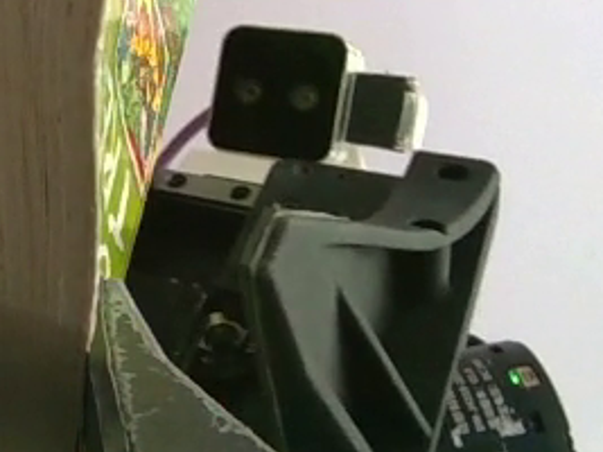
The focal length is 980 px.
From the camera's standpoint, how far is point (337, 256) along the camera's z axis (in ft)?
0.656

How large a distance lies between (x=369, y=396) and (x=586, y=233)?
71.4 centimetres

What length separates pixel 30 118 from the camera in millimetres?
91

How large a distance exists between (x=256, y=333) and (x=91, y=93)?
3.74 inches

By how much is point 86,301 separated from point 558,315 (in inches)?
32.05

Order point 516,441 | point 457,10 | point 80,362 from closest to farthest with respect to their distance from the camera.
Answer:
point 80,362, point 516,441, point 457,10

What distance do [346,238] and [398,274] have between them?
43mm

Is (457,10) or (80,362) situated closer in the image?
(80,362)

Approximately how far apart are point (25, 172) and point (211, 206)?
191 millimetres

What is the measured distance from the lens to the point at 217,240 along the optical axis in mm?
286

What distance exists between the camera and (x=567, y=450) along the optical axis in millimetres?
316

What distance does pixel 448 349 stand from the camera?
9.45 inches

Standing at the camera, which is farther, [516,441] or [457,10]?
[457,10]

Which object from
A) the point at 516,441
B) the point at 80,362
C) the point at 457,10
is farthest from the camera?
the point at 457,10

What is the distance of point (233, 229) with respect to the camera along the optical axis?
0.284 metres

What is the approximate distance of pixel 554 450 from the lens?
314mm

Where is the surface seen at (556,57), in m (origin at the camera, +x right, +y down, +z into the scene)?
(0.214, -0.149, 0.913)

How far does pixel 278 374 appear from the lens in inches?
7.31

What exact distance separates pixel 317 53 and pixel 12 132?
229 millimetres

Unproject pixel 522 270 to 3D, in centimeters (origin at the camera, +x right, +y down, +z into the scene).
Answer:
(17.6, 3.4, 88.7)

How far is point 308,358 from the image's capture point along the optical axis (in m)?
0.186

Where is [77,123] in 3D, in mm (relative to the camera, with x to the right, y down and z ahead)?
(-21, -10, 92)
